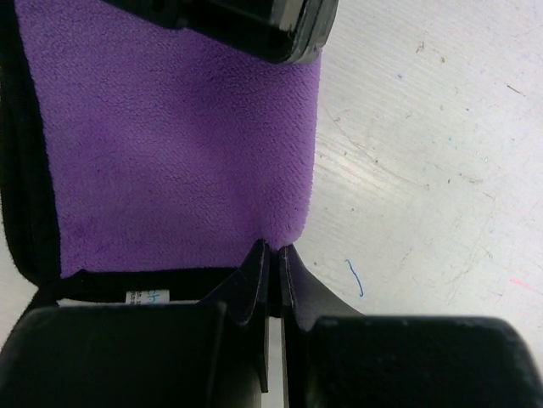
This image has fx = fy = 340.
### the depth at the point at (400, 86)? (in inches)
Roughly 7.2 inches.

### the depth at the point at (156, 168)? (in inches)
Roughly 6.0 inches.

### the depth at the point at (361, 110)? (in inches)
Roughly 7.2 inches.

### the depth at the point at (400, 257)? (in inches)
Roughly 7.6 inches.

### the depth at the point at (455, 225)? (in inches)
Roughly 7.7 inches.

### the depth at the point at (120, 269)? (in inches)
Roughly 6.5 inches.

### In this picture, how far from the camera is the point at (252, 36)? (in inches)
I'd say 2.5 inches.

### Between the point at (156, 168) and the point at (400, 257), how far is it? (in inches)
5.5 inches

